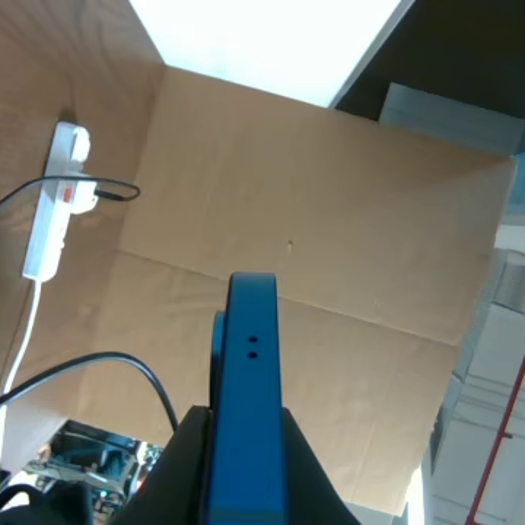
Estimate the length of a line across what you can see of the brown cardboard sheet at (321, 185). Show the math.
Actual size: about 39.9 cm
Endpoints: (291, 297), (341, 114)
Size in pixels = sqrt((341 - 291)^2 + (297 - 114)^2) = 190 px
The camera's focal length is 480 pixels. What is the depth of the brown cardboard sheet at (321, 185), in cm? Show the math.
Distance = focal length * actual size / size in pixels = 480 * 39.9 / 190 = 100.8 cm
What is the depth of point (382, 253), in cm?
100.5
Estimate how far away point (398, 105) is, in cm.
206.1
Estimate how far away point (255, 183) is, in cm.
101.3
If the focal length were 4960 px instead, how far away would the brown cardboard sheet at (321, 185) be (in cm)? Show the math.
Distance = focal length * actual size / size in pixels = 4960 * 39.9 / 190 = 1041.6 cm
